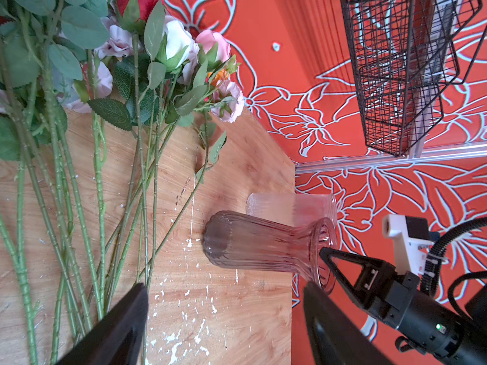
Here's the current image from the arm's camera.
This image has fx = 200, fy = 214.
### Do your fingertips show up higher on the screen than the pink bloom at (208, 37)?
No.

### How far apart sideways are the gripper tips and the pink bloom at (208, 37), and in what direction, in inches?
From here, 0.9 inches to the left.

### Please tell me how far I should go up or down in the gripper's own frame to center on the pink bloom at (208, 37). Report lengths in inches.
5.0 inches up.

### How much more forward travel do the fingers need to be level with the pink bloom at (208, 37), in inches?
13.3 inches in the pointing direction.

